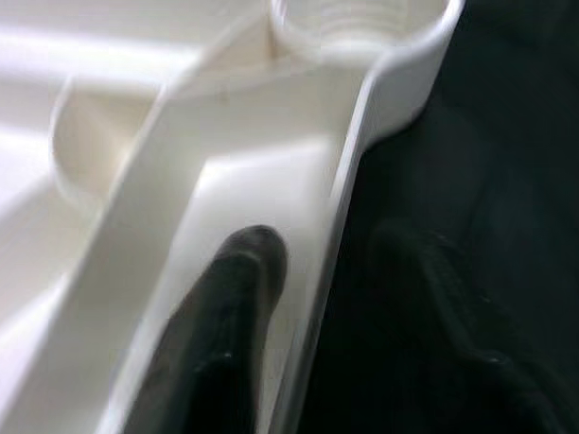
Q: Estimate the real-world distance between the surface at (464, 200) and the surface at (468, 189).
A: 0.005 m
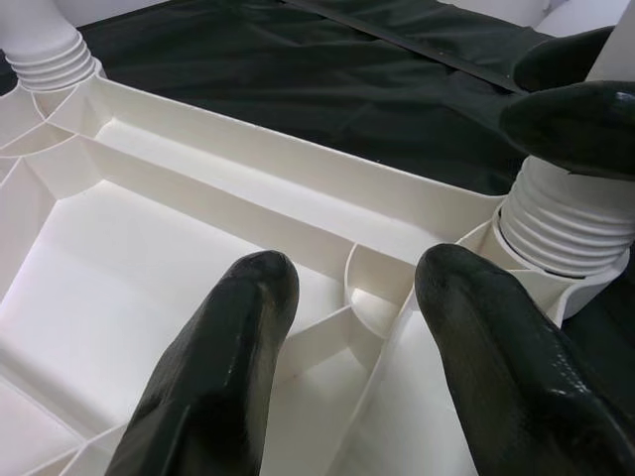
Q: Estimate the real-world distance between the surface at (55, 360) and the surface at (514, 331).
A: 0.211 m
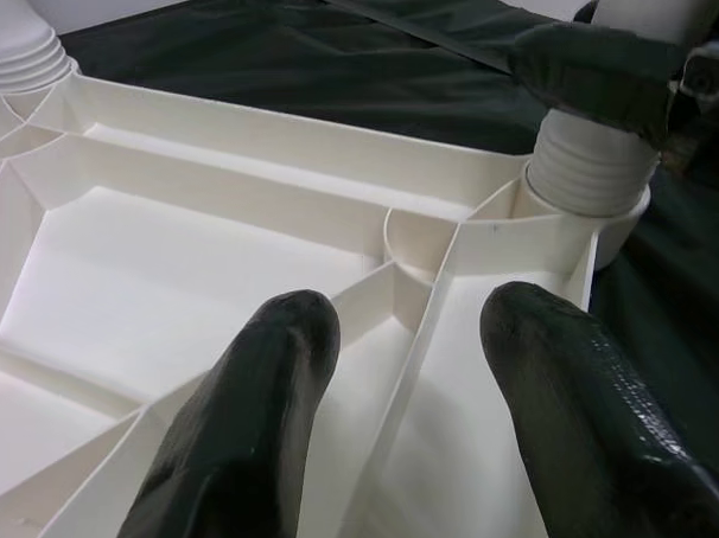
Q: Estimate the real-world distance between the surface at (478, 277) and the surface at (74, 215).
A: 0.222 m
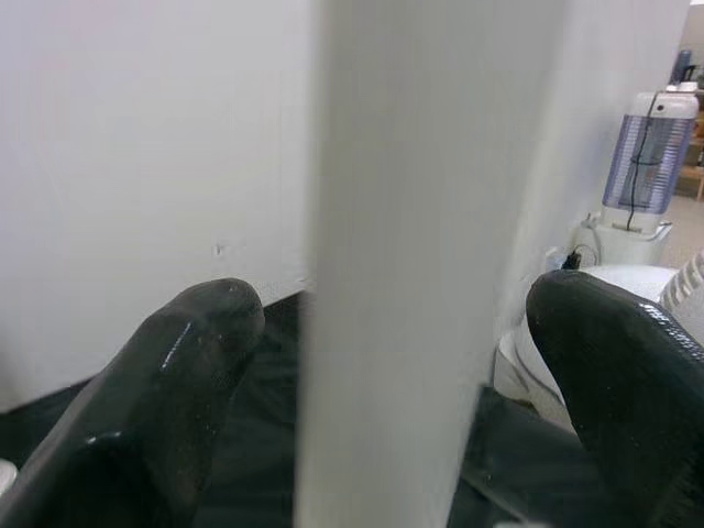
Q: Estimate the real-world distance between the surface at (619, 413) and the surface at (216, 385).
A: 0.064 m
